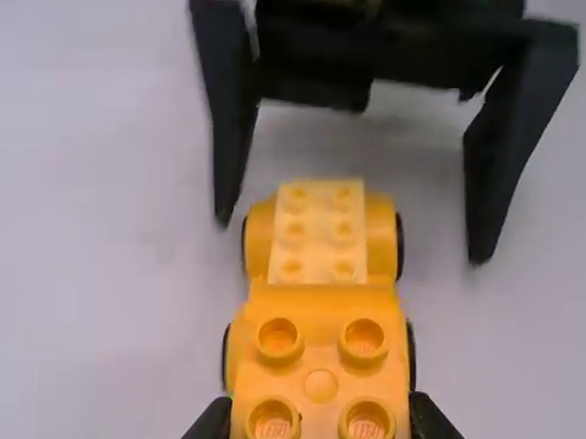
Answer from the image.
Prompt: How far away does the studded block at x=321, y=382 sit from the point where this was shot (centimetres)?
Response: 8.5 centimetres

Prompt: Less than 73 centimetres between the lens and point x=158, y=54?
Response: yes

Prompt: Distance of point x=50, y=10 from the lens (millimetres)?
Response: 379 millimetres

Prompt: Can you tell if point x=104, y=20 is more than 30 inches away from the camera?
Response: no

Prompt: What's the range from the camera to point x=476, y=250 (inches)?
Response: 6.9 inches

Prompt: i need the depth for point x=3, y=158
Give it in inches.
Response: 10.5 inches

